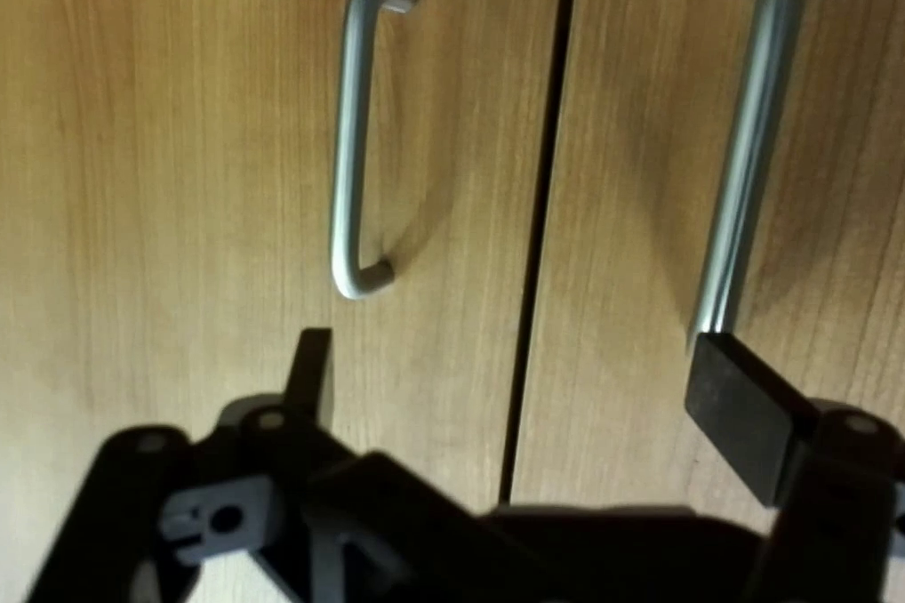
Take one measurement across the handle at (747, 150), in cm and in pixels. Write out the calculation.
Actual size ≈ 1.0 cm
Opposite edges: (728, 146), (771, 155)
Apparent size = √((771 - 728)² + (155 - 146)²) = 44 px
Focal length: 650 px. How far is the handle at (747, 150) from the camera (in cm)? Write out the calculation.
Depth = focal length · actual size / apparent size = 650 · 1.0 / 44 = 14.8 cm
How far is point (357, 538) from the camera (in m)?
0.085
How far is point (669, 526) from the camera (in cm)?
9.2
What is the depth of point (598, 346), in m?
0.213
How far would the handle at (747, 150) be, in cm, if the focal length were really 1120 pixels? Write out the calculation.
Depth = focal length · actual size / apparent size = 1120 · 1.0 / 44 = 25.5 cm
